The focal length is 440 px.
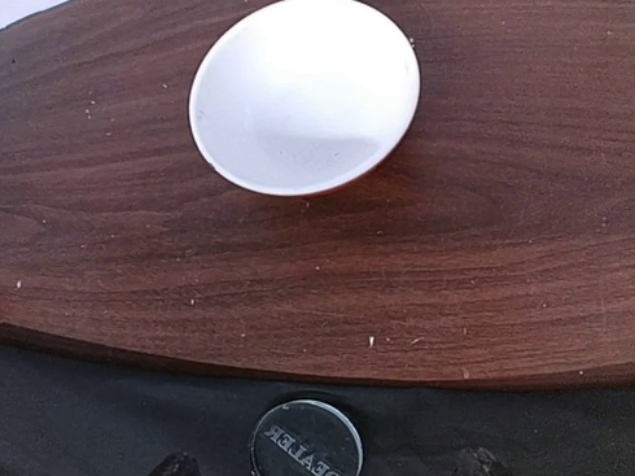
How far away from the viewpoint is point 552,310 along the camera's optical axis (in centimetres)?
20.9

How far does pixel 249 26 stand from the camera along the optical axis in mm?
223

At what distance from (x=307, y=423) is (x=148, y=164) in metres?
0.193

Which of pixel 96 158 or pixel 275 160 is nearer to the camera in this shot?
pixel 275 160

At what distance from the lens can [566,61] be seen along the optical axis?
238 millimetres

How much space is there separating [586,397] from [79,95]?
0.409 metres

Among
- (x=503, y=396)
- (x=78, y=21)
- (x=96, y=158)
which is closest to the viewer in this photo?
(x=503, y=396)

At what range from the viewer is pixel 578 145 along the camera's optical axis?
0.740ft

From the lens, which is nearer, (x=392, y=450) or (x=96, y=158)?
(x=392, y=450)

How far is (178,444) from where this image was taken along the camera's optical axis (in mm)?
227

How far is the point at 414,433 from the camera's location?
0.206 m

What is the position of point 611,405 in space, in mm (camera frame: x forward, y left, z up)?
(185, -154, -88)

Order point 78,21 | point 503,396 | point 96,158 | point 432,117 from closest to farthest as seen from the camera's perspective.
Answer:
point 503,396
point 432,117
point 96,158
point 78,21

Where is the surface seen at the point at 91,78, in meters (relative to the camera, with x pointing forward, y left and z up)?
(0.315, 0.186, 0.132)

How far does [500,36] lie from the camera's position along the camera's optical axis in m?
0.251

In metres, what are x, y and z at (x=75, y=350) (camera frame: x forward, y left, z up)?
(0.260, 0.163, -0.076)

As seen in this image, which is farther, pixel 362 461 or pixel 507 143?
pixel 507 143

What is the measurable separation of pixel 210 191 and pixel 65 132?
0.499 ft

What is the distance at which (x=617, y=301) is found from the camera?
202 mm

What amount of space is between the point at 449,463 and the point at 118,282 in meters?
0.224

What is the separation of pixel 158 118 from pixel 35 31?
0.761 feet

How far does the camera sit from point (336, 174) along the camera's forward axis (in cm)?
19.8

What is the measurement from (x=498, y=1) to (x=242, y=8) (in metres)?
0.185
